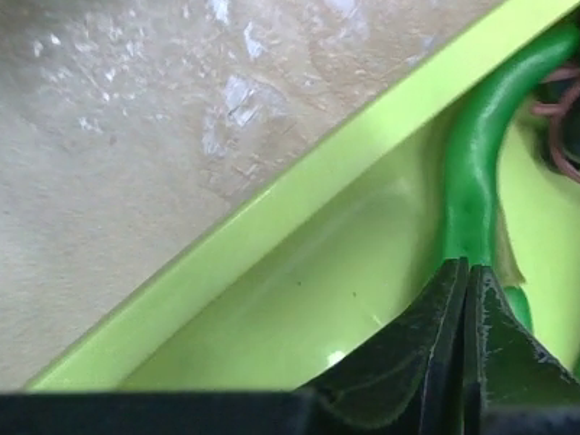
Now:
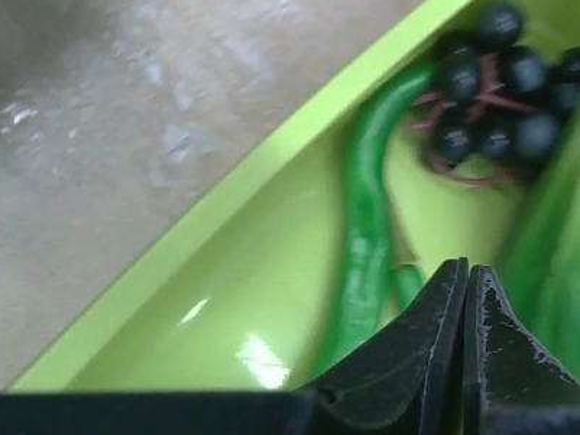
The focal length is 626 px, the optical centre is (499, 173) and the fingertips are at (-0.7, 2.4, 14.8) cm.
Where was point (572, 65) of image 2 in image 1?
out of view
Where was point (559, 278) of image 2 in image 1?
out of view
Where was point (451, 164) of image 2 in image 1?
out of view
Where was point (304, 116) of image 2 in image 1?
[410, 88]
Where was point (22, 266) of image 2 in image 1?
[31, 241]
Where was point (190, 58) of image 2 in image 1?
out of view
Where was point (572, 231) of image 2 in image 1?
out of view
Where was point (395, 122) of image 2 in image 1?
[519, 101]
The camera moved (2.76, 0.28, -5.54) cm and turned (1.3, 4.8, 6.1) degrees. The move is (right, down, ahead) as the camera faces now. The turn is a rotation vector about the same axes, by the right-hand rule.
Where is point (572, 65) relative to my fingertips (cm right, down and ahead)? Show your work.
In image 1: out of view, so can't triangulate
Depth ≈ 24.6 cm
Right of the camera = (x − centre x) × depth / focal length = (572 − 499) × 24.6 / 626 = 2.9 cm
Down from the camera = (y − centre y) × depth / focal length = (65 − 173) × 24.6 / 626 = -4.2 cm
Offset = (right, down, depth) − fingertips = (2.9, -4.2, 24.6) − (-0.7, 2.4, 14.8) = (3.6, -6.6, 9.8) cm
If I closed now, would that point be between the fingertips? no
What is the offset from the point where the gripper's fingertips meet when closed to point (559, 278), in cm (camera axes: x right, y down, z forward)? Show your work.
In image 1: out of view, so can't triangulate
Depth ≈ 22.7 cm
Right of the camera = (x − centre x) × depth / focal length = (559 − 499) × 22.7 / 626 = 2.2 cm
Down from the camera = (y − centre y) × depth / focal length = (278 − 173) × 22.7 / 626 = 3.8 cm
Offset = (right, down, depth) − fingertips = (2.2, 3.8, 22.7) − (-0.7, 2.4, 14.8) = (2.9, 1.4, 7.9) cm
If I closed now, would that point be between the fingertips? no
